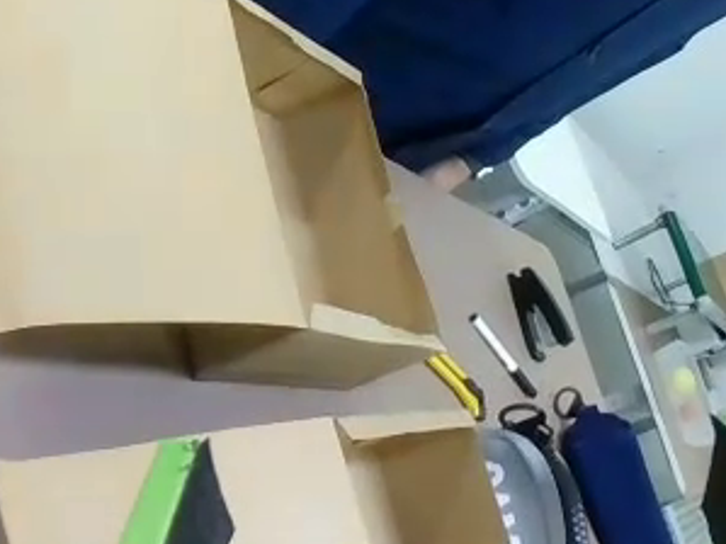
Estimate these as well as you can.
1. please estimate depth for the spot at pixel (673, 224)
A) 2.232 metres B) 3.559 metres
A
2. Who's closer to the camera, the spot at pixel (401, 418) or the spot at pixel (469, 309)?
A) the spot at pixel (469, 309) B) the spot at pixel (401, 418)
B
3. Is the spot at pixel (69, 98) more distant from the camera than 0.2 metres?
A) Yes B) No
A
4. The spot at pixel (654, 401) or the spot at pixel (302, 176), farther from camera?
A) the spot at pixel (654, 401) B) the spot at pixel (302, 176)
A
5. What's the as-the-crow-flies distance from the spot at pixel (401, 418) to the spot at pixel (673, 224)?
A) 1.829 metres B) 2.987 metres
A
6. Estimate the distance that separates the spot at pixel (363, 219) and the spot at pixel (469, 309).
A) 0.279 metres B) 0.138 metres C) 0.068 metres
A
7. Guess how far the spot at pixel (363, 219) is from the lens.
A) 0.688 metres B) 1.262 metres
A
